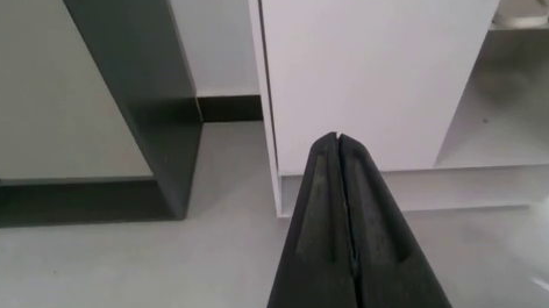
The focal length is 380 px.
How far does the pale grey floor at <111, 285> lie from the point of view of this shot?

74.1 centimetres

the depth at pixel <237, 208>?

82.7 centimetres

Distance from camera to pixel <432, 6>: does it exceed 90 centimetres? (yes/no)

no

